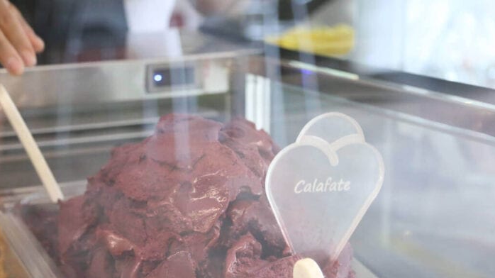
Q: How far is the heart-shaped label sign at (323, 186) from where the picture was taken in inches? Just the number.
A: 35
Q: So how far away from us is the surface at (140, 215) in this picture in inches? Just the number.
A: 39
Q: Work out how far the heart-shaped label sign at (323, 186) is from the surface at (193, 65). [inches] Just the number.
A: 15
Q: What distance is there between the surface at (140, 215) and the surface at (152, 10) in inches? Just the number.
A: 10
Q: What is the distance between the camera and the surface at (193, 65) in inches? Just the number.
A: 48
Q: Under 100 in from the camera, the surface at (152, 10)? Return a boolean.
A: True
